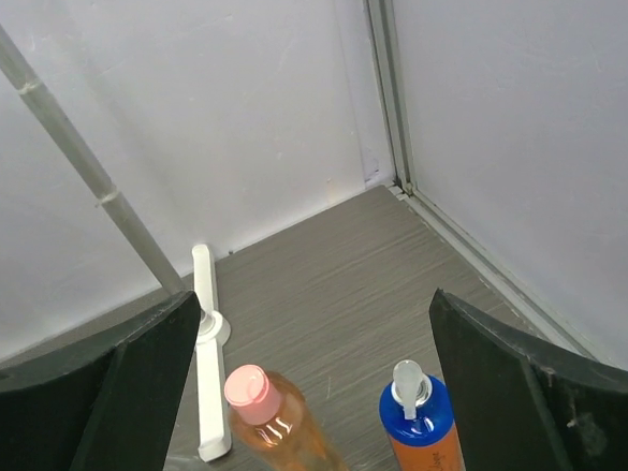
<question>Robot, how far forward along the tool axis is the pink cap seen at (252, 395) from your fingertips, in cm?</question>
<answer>2</answer>
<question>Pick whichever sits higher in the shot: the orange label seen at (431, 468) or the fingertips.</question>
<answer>the fingertips</answer>
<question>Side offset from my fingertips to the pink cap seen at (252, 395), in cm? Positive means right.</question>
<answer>-4</answer>
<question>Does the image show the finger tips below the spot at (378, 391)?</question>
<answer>no</answer>
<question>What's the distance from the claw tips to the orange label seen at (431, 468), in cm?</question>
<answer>24</answer>
